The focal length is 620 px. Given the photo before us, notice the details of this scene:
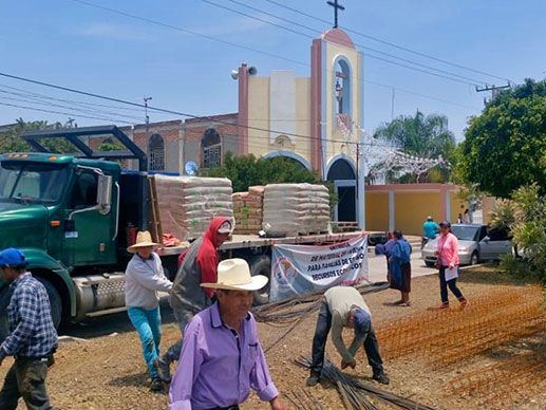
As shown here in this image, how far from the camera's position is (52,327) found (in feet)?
15.9

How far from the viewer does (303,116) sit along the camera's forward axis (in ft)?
98.5

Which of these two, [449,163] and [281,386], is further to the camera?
[449,163]

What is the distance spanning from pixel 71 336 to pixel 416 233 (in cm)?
3174

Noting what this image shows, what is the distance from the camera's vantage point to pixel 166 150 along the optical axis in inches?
1329

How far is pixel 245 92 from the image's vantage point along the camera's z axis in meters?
29.0

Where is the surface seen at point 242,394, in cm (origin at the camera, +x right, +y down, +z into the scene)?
(-16, 101, 329)

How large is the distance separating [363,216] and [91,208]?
81.4ft

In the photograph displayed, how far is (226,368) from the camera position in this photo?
125 inches

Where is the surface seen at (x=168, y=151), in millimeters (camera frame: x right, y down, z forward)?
(-5677, -2896, 33608)

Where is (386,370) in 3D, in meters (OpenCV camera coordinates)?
(1.30, 1.91, 7.14)

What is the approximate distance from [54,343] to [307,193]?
8.21 metres

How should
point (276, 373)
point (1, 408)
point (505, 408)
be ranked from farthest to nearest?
point (276, 373)
point (505, 408)
point (1, 408)

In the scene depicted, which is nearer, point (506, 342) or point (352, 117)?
point (506, 342)

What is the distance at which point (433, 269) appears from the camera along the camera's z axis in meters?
20.4

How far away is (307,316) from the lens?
1051 centimetres

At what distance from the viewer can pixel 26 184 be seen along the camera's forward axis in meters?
9.12

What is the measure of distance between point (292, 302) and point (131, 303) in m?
5.90

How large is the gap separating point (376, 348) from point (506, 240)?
16702mm

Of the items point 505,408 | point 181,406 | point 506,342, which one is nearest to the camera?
point 181,406

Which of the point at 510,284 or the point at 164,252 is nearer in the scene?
the point at 164,252

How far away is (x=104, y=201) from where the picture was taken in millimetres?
9155

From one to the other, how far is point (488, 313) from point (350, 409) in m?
6.15
